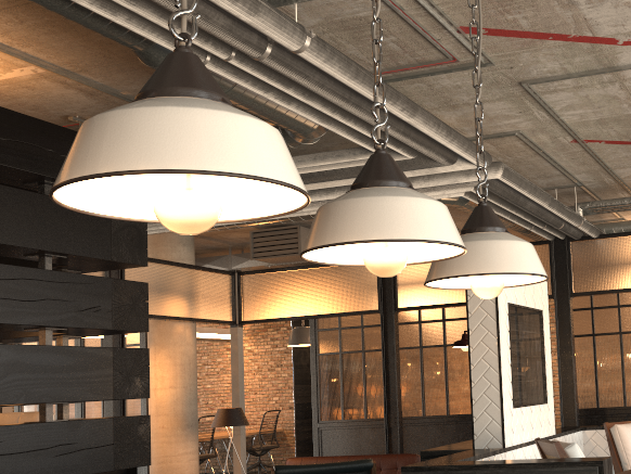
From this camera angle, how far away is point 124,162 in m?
1.27

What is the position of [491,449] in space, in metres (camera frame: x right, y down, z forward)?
(1.17, 1.43, 5.93)

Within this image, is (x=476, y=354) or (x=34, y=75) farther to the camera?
(x=476, y=354)

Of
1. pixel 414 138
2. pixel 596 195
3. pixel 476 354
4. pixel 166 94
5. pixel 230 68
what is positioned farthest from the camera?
pixel 596 195

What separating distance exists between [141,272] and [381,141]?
7811 mm

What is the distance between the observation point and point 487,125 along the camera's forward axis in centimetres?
638

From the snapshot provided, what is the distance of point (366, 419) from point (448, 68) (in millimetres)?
6586

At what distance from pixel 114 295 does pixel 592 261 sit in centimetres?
515

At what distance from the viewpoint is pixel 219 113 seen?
1.32 meters

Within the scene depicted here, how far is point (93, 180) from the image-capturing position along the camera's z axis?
4.96ft

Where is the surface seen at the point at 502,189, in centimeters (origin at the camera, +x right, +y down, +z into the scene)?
(139, -37, 671)

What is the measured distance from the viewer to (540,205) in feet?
25.0

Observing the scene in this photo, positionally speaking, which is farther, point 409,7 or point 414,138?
point 414,138

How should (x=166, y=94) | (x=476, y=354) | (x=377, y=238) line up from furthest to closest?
1. (x=476, y=354)
2. (x=377, y=238)
3. (x=166, y=94)

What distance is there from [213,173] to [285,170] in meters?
0.13

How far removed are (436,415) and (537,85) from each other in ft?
19.4

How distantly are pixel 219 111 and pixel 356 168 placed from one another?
15.9ft

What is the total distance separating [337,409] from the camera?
11.2 m

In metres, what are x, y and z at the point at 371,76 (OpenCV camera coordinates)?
(0.27, -0.77, 4.46)

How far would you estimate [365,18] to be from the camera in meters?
4.63

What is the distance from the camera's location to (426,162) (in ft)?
19.4

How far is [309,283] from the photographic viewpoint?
1046 centimetres

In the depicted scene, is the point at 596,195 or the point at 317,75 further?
the point at 596,195
